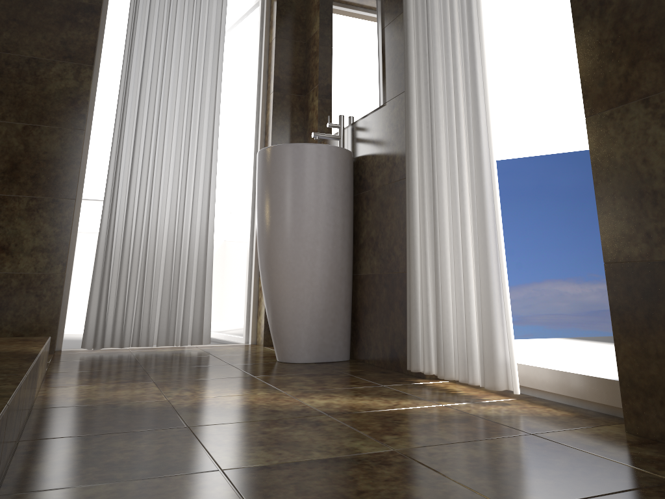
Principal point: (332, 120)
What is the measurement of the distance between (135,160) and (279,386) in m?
1.55

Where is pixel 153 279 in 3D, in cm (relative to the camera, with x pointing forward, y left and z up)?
(282, 90, -80)

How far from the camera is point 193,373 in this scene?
2007 millimetres

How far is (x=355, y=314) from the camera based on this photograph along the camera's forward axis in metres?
2.47

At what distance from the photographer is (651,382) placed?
1.18m

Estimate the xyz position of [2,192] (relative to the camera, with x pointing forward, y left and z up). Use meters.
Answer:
(2.68, 1.57, -0.34)

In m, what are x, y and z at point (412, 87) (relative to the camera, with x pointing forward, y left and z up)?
(2.18, -0.31, 0.13)

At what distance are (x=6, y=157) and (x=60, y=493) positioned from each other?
7.39 ft

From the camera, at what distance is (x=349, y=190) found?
8.22ft

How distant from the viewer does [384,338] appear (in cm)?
221

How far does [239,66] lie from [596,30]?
9.22ft

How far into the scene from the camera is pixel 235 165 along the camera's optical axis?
369cm

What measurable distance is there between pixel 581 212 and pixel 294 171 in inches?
566

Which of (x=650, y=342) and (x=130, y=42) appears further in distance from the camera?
(x=130, y=42)

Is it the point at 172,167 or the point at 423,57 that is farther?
the point at 172,167

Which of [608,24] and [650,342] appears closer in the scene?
[650,342]

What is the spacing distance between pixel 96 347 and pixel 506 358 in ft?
6.29

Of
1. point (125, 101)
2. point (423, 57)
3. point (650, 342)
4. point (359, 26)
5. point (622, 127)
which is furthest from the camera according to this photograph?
point (125, 101)

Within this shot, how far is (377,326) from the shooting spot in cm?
227

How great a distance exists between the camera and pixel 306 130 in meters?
3.34

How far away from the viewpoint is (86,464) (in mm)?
975

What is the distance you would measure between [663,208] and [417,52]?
1118 mm

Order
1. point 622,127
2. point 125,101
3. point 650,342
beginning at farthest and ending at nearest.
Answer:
point 125,101 > point 622,127 > point 650,342
